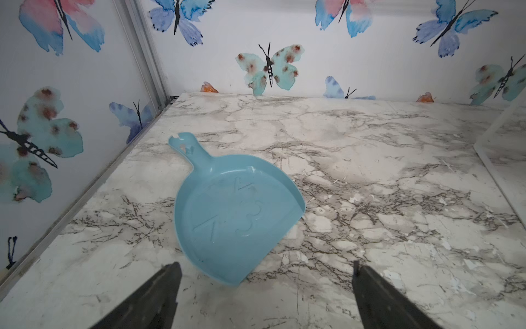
Q1. Please check if the fingers are aligned to the blue pan-shaped dish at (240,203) within 2.8 cm.
A1. no

Q2. How far forward of the tool tip is the blue pan-shaped dish, along the tool axis? Tell me briefly.
A2. Around 12.2 cm forward.

